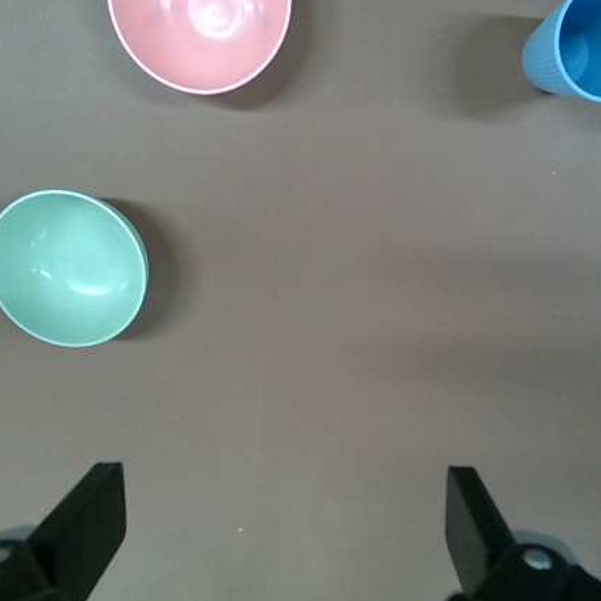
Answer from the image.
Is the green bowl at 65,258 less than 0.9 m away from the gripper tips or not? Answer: yes
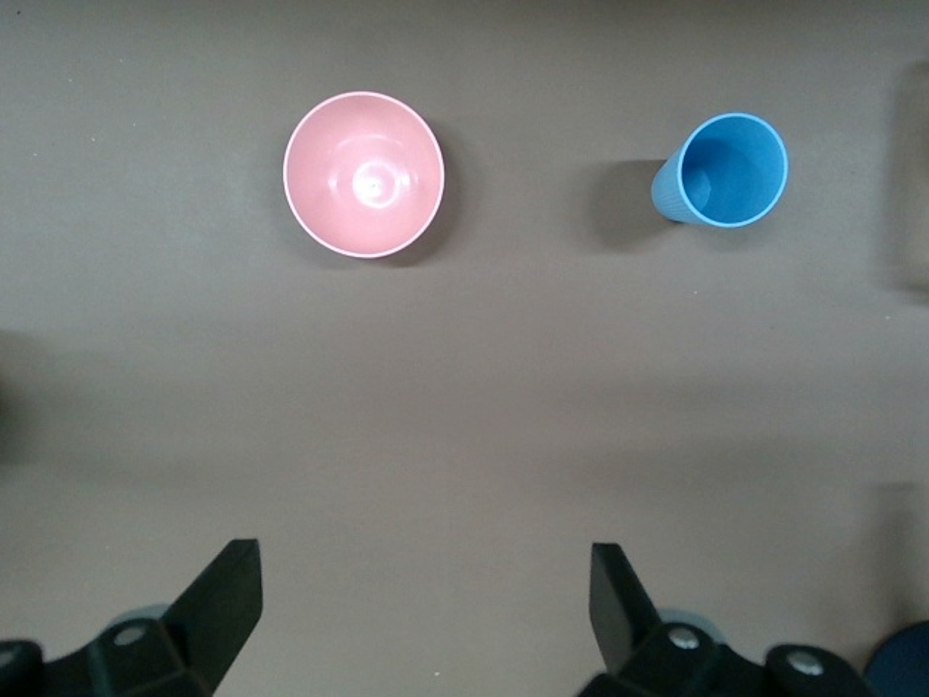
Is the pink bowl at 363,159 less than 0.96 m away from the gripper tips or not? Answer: yes
